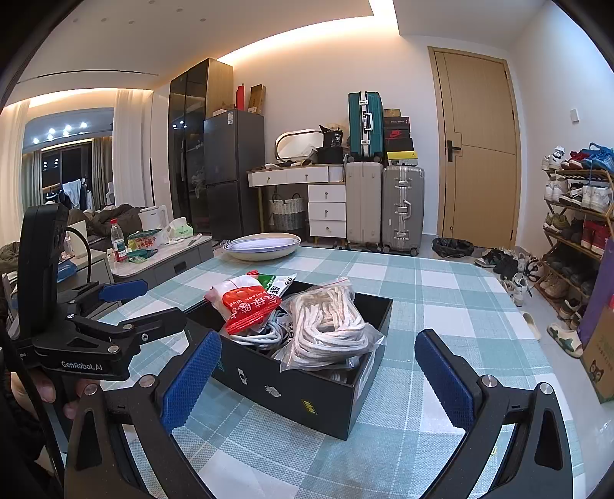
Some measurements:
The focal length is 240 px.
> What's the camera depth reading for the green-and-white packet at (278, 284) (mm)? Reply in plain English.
254 mm or so.
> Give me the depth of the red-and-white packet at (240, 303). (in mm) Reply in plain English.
About 196 mm from the camera.
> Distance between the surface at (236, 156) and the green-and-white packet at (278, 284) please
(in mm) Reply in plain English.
About 2318 mm.
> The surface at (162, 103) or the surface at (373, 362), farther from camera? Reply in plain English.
I'd go with the surface at (162, 103).
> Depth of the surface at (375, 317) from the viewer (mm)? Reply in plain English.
That's 230 mm.
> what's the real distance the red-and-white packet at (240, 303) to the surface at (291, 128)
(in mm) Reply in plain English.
Somewhere around 2645 mm.
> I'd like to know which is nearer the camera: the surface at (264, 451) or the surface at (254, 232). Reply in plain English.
Looks like the surface at (264, 451).
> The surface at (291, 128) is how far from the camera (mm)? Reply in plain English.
That's 2305 mm.
